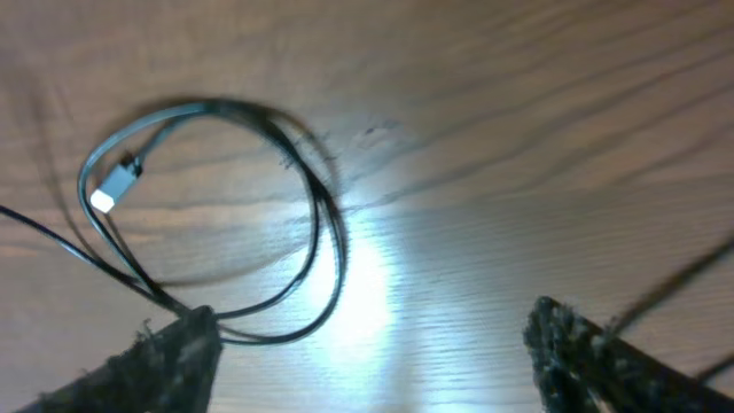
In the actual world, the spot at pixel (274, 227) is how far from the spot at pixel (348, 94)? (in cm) Roughly 10 cm in a straight line.
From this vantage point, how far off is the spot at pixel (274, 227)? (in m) The depth is 0.24 m.
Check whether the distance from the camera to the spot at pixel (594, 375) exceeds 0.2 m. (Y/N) N
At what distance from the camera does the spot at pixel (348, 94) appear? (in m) Estimated at 0.20 m.
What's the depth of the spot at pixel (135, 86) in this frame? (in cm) It's roughly 22 cm from the lens.
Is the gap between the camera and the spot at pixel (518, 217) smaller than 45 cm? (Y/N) Y
